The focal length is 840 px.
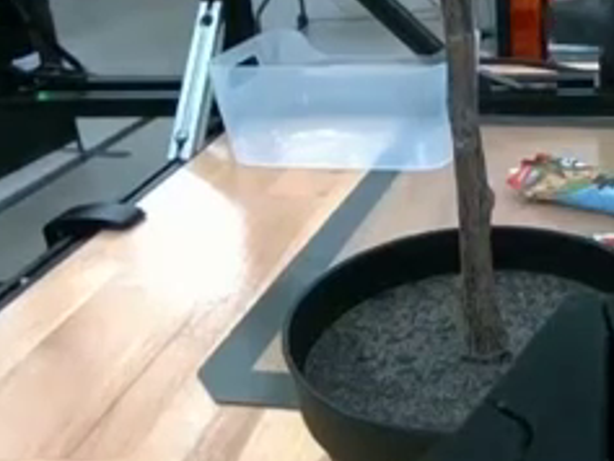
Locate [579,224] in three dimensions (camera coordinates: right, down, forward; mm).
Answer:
(170, -3, 511)

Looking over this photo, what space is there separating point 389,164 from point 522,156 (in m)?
0.102

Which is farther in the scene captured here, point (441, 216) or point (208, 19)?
point (208, 19)

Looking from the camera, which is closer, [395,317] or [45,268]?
[395,317]

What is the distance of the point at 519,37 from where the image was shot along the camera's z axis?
2.459m

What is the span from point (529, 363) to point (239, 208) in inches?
21.16

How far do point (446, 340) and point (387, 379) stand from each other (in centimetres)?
2.5

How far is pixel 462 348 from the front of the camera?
25.9 cm

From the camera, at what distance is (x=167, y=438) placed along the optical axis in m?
0.385

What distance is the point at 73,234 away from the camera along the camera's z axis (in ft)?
1.989

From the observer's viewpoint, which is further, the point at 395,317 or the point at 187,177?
the point at 187,177

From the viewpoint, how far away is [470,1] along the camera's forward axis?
21.4 cm

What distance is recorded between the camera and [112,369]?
44.3 centimetres

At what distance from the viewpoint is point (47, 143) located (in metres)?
3.253

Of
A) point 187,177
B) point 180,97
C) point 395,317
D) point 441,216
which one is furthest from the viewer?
point 180,97

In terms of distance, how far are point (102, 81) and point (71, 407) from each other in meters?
0.525

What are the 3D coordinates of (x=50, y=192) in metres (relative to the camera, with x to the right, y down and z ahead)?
(-0.797, -0.128, 3.002)

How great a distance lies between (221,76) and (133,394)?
0.310m

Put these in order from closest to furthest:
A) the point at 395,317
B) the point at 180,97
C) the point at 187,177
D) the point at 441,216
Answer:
the point at 395,317, the point at 441,216, the point at 187,177, the point at 180,97

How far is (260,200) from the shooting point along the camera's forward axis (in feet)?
2.048

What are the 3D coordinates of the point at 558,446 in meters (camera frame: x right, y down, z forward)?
(0.019, 0.017, 0.064)

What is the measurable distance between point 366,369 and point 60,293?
0.307 metres

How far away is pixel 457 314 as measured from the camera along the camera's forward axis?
278 mm
